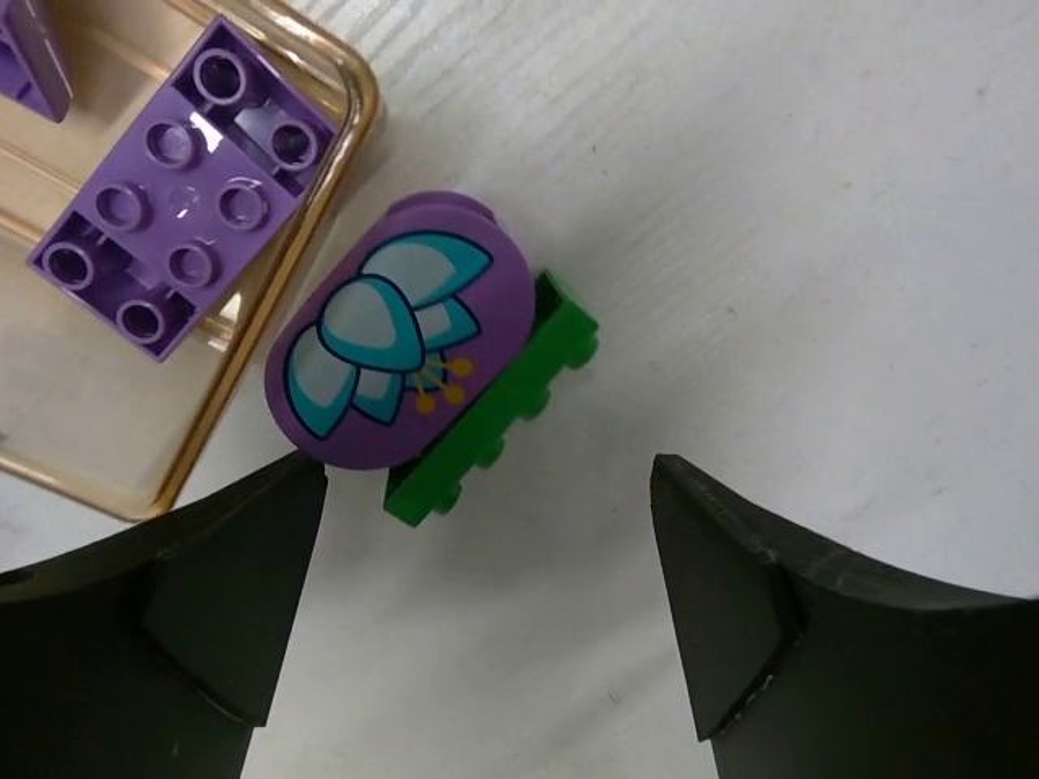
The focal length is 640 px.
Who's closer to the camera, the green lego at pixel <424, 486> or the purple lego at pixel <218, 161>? The purple lego is closest.
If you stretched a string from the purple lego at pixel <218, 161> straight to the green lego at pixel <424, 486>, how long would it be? Roughly 7.9 centimetres in a straight line.
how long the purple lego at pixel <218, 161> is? 6.1 centimetres.
